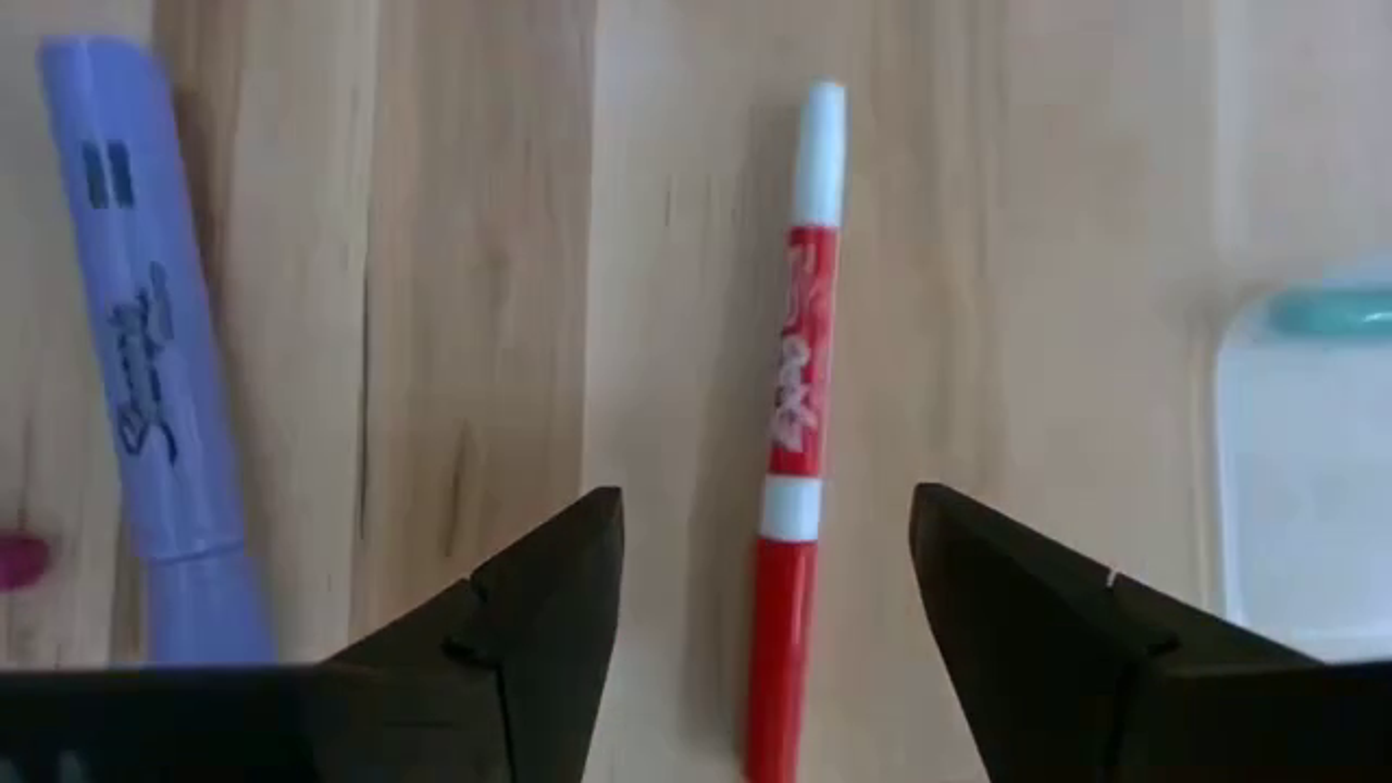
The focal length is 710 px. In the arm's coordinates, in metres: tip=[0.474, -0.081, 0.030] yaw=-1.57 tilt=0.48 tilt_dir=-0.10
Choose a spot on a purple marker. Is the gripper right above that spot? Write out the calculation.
Purple marker: at (142, 346)
Spot straight below the gripper: (760, 505)
Offset right in the image: about -0.109 m
Offset up in the image: about 0.027 m
Image right, in the arm's axes = (cos(yaw), sin(yaw)) = (cos(-1.57), sin(-1.57)) = (0.001, -1.000)
Image up, in the arm's axes = (-sin(yaw), cos(yaw)) = (1.000, 0.001)
Move = offset right * image right + offset up * image up = -0.109 * (0.001, -1.000) + 0.027 * (1.000, 0.001) = (0.027, 0.109) m
Goal = tip + move = (0.474, -0.081) + (0.027, 0.109) = (0.501, 0.028) m
Length of the move = sqrt(0.027^2 + 0.109^2) = 0.112 m
Lined up (within 0.02 m)? 0.112 >= 0.02, so no
